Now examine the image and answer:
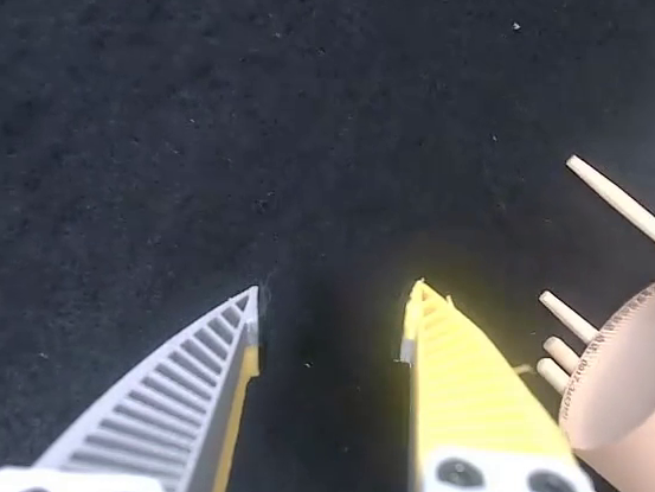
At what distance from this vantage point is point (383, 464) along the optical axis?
0.157 m

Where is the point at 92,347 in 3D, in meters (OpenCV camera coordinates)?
(-0.063, 0.028, 0.147)

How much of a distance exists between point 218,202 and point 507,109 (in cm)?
10.0

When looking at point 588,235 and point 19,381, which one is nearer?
point 19,381

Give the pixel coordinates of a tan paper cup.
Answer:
(647, 382)

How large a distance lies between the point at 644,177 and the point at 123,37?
0.571ft

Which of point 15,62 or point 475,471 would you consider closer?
point 475,471

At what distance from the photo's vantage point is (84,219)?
0.150 meters

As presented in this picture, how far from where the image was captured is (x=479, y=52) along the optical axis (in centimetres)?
17.9

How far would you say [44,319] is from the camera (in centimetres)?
14.5

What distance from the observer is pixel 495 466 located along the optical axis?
3.10 inches

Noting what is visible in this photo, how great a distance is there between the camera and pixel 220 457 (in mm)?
93

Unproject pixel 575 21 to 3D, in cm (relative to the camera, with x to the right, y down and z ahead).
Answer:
(8.6, -7.8, 18.7)

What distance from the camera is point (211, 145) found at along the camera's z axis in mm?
159

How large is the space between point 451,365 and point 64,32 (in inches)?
5.53

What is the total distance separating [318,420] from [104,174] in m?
0.092

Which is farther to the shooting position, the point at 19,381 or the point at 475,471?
the point at 19,381

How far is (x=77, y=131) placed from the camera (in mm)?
152
